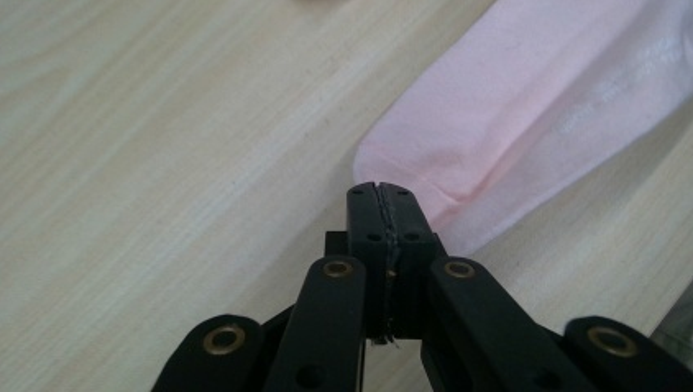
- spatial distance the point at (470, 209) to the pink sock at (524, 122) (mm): 34
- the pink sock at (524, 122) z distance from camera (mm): 115
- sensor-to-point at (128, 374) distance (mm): 124
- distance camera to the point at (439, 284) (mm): 68
